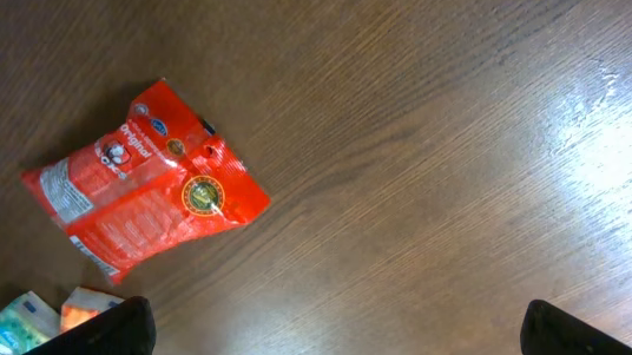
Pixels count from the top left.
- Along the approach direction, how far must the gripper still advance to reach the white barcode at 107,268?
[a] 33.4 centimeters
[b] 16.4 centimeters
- b
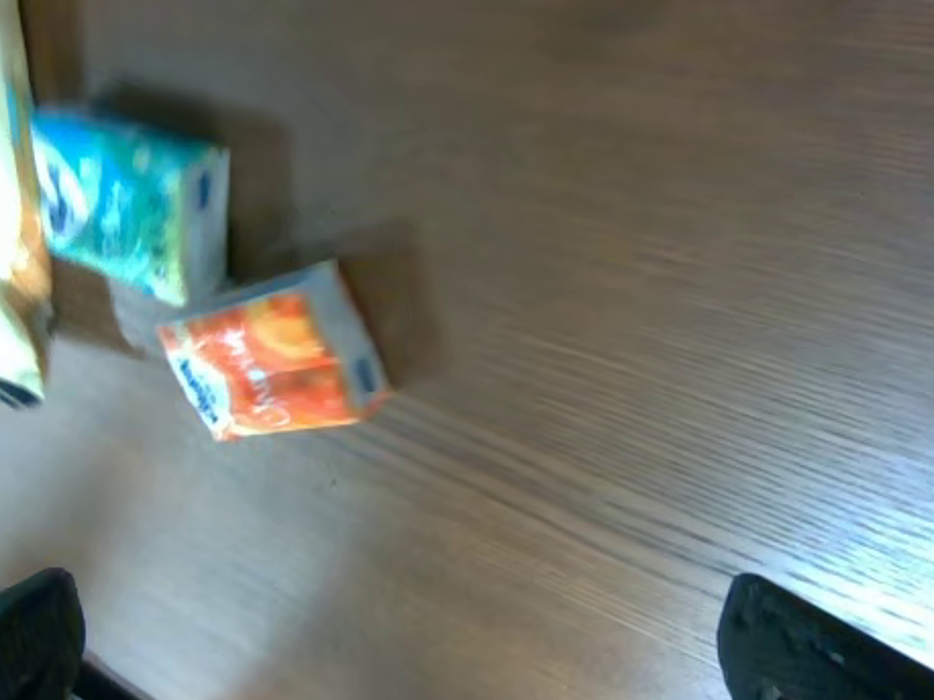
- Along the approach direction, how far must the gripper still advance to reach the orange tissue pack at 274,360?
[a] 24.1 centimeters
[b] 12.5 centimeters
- b
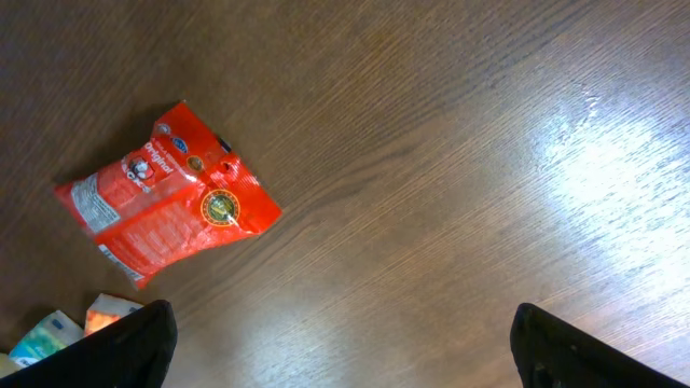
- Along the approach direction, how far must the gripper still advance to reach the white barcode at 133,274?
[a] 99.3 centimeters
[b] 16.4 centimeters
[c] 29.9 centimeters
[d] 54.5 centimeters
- b
